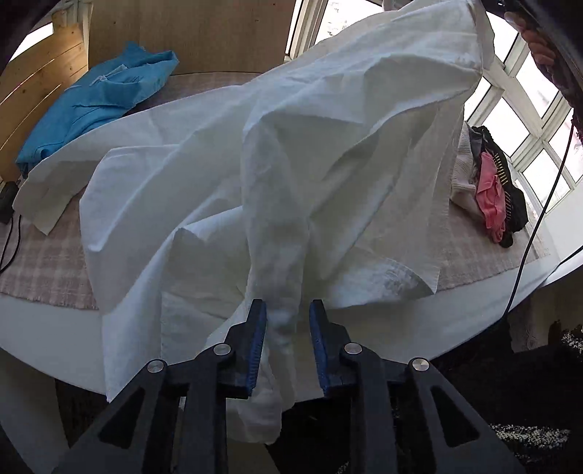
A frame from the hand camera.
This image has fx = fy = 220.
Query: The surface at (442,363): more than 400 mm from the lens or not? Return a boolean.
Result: false
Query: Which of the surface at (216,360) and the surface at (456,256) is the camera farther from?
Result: the surface at (456,256)
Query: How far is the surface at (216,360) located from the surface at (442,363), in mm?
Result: 254 mm
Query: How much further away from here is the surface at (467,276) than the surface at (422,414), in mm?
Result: 218 mm
